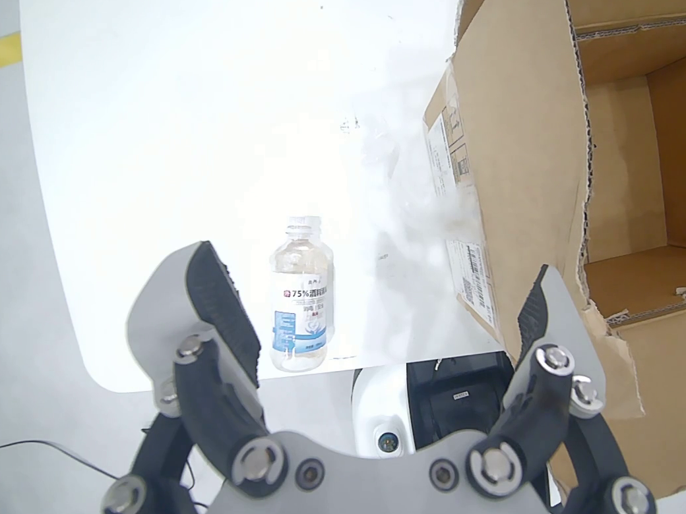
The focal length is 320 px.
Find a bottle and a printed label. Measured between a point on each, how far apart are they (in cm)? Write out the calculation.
Bottle: at (299, 263), depth ≈ 35.1 cm
Printed label: at (299, 296), depth ≈ 34.9 cm
Gap across the image ≈ 3.7 cm
Depth gap = 35.1 - 34.9 = 0.2 cm
Total distance = √(gap across the image² + depth gap²) = √(3.7² + 0.2²) = 3.7 cm
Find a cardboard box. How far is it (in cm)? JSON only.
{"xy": [651, 176], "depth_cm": 37.1}
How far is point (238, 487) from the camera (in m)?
0.056
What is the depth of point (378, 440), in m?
0.710
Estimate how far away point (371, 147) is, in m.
0.388
